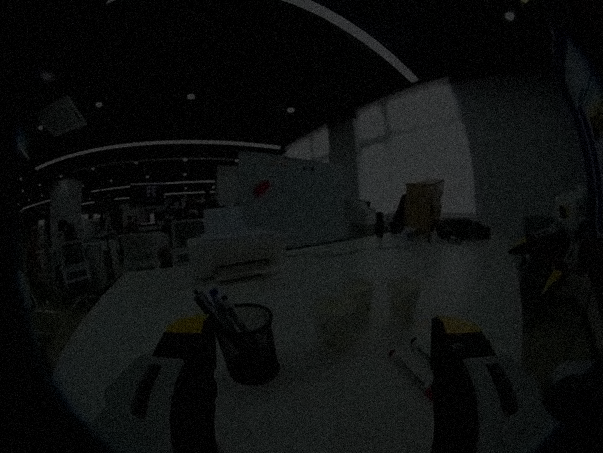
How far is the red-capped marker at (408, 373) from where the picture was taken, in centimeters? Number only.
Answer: 20.5
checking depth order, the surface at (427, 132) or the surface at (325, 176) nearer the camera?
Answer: surface at (325, 176)
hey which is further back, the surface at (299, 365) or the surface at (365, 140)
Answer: surface at (365, 140)
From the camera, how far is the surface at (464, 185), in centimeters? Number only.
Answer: 178.4
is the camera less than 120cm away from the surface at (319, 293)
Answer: Yep.
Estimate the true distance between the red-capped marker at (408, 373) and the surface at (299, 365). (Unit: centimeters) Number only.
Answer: 16.5
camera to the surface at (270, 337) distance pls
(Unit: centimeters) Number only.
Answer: 22.9
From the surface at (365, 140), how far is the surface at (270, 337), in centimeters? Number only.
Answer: 323.0
